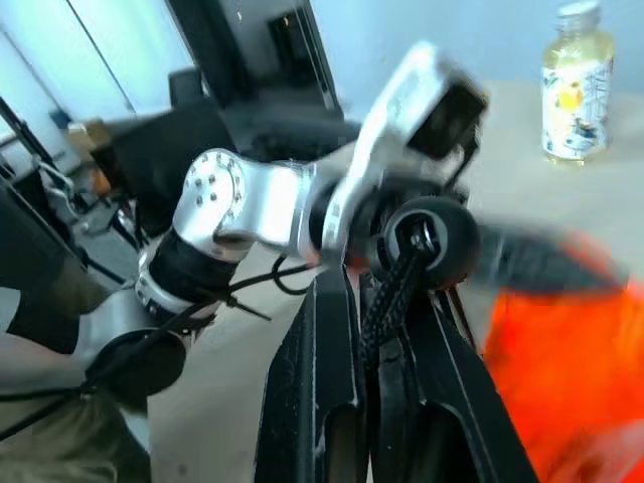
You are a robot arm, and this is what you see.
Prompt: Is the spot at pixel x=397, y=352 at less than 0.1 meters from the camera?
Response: Yes

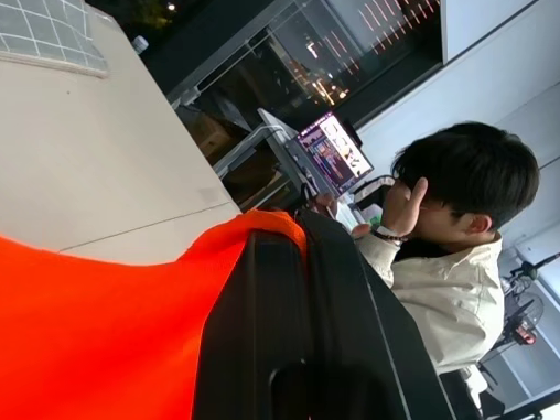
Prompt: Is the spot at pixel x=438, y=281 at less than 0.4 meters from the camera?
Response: No

